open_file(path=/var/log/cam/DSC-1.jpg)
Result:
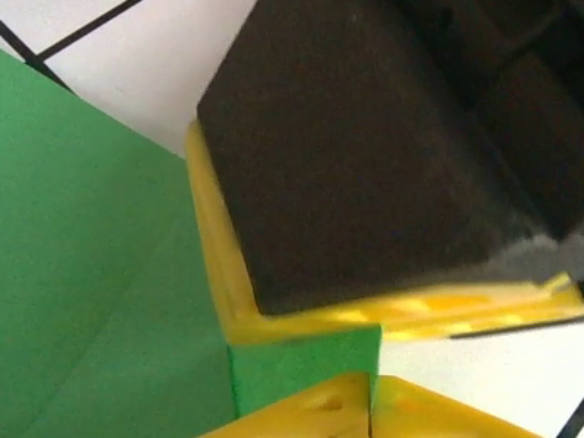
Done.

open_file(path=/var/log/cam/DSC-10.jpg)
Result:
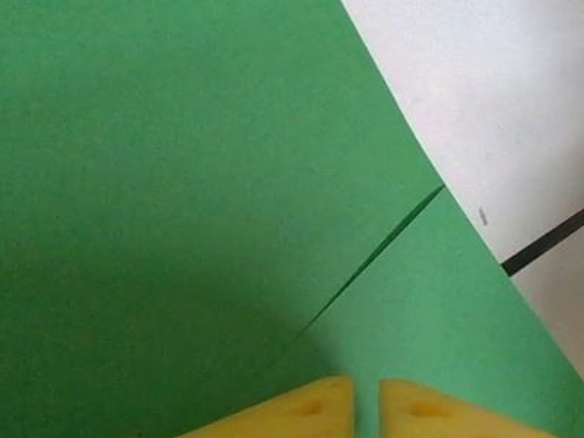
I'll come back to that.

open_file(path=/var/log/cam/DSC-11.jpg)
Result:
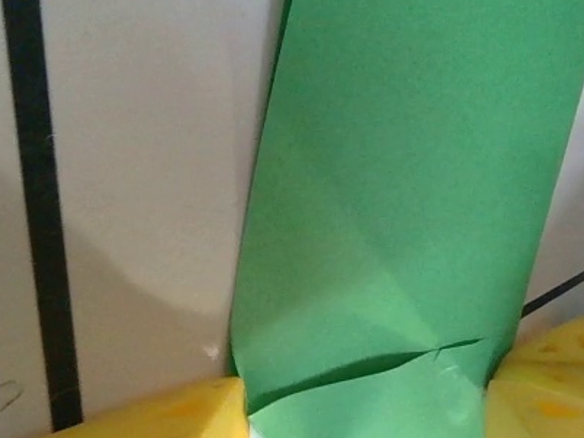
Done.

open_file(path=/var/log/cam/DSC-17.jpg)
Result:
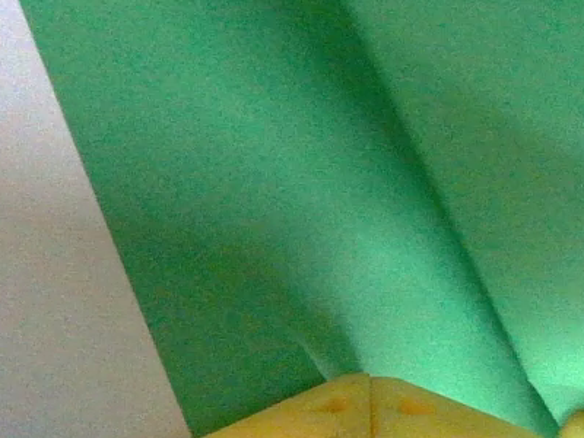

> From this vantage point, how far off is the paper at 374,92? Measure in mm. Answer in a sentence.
The range from the camera to the paper at 374,92 is 88 mm.
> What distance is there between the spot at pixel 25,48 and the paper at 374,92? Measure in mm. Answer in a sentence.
The distance separating the spot at pixel 25,48 and the paper at 374,92 is roughly 48 mm.
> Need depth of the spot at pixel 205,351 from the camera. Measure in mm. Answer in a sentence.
The camera sees the spot at pixel 205,351 at a depth of 79 mm.
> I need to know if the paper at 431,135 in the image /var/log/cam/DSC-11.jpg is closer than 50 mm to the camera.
No.
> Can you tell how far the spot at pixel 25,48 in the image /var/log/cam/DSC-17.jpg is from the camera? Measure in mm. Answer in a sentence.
From the look of it, the spot at pixel 25,48 in the image /var/log/cam/DSC-17.jpg is 64 mm from the camera.
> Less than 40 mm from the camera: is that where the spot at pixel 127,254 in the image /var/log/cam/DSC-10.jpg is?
No.
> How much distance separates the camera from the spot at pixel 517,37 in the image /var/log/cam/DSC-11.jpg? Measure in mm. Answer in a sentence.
The range from the camera to the spot at pixel 517,37 in the image /var/log/cam/DSC-11.jpg is 126 mm.
